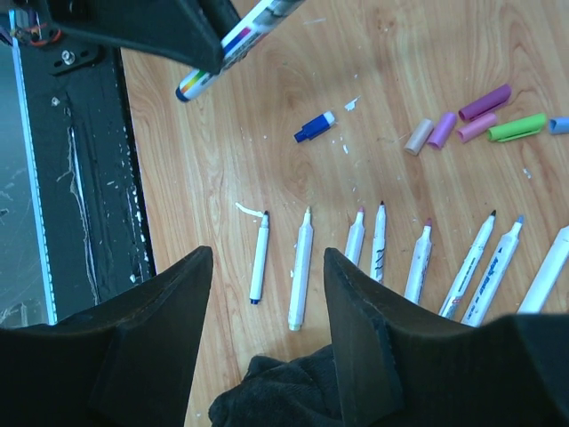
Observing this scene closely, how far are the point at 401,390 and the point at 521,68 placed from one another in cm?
33.6

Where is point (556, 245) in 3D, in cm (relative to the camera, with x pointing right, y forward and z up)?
(22.0, 27.3, -2.7)

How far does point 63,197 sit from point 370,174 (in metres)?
0.327

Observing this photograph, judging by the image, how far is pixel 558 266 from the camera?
0.883ft

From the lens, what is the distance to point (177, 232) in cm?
34.9

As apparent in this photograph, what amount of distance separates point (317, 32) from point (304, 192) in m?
0.158

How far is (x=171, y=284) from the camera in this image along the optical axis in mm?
100

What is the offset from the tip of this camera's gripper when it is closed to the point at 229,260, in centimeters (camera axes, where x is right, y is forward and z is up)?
(-4.4, 18.6, -2.8)

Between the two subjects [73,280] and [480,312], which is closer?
[480,312]

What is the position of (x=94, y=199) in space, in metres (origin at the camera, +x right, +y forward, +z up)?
(-0.202, 0.371, 0.012)

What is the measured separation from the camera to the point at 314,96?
331mm

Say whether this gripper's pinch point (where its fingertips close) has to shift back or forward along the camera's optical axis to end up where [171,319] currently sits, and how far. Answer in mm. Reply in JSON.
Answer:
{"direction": "back", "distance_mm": 54}

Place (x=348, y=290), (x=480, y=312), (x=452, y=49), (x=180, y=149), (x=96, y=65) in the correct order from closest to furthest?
(x=348, y=290)
(x=480, y=312)
(x=452, y=49)
(x=180, y=149)
(x=96, y=65)

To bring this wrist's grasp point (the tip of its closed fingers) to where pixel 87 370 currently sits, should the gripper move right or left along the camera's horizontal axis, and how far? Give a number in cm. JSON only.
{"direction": "left", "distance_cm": 2.5}

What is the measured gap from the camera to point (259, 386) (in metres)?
0.240

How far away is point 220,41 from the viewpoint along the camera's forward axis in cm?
14.1

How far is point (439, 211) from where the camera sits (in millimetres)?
299

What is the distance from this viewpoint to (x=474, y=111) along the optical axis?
0.291m

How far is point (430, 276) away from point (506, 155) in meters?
0.121

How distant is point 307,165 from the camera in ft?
1.072

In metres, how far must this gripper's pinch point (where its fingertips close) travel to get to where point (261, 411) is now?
0.135

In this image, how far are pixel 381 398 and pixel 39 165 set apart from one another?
44.3cm

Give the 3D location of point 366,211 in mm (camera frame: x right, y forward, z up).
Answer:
(76, 312, 0)

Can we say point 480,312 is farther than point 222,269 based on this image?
No

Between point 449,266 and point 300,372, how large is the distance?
152 millimetres

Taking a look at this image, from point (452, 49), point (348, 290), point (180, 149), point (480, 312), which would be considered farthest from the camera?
point (180, 149)

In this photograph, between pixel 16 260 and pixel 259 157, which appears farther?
pixel 16 260
